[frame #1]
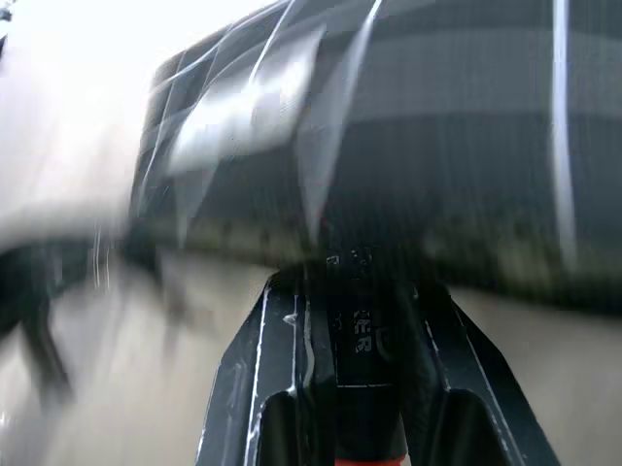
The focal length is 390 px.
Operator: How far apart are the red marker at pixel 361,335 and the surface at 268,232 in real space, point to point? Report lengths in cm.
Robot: 2.9
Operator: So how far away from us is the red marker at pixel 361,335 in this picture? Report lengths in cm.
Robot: 7.3
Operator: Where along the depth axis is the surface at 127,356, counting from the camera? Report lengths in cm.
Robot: 23.9
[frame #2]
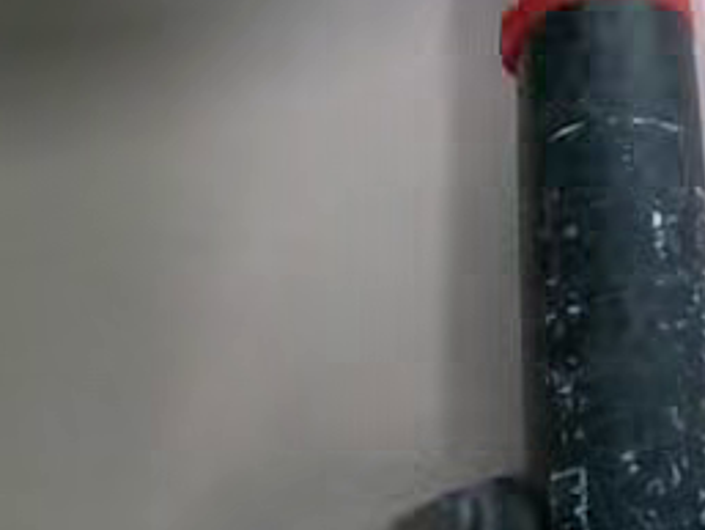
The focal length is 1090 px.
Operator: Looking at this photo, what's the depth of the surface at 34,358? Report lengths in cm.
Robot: 10.8
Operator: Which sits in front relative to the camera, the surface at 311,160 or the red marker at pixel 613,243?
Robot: red marker at pixel 613,243
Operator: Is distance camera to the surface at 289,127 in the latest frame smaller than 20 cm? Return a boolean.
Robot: true
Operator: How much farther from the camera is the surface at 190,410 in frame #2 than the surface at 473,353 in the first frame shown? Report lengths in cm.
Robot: 4.4
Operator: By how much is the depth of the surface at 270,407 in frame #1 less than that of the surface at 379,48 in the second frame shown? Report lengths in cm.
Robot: 6.6
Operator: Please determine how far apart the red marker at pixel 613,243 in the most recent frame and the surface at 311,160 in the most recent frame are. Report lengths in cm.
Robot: 3.7
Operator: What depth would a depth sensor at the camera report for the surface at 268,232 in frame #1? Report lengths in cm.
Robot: 8.4
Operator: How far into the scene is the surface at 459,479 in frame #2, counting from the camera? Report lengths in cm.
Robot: 10.1
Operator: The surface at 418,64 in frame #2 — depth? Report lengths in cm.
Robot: 12.0
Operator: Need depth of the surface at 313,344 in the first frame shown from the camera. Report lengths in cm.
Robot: 6.2
